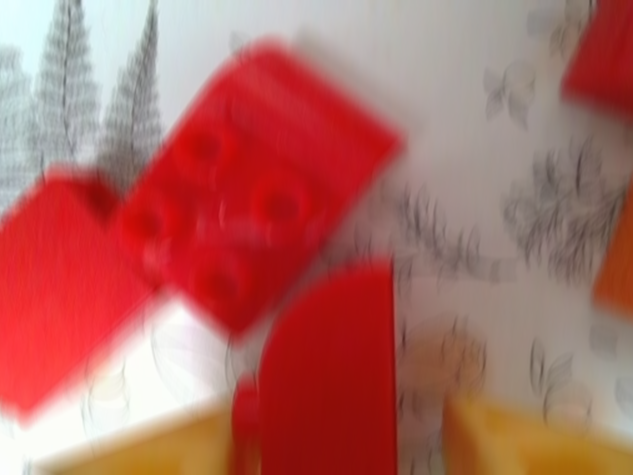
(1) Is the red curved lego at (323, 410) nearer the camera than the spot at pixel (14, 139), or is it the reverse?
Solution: The red curved lego at (323, 410) is closest.
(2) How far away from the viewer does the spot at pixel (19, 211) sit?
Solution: Approximately 0.096 metres.
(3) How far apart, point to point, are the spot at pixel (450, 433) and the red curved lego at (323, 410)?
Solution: It's about 0.033 metres.
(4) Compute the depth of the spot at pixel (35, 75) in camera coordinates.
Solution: Close to 0.110 metres.
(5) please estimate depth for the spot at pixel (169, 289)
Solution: I'd estimate 0.093 metres.
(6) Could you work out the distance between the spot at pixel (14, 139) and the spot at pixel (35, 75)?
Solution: Roughly 0.015 metres in a straight line.
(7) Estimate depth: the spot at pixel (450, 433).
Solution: Looks like 0.087 metres.
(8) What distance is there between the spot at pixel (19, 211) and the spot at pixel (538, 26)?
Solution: About 0.106 metres, straight-line.
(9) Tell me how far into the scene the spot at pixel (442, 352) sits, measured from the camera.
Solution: It's roughly 0.096 metres from the lens.
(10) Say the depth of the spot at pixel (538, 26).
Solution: Roughly 0.091 metres.
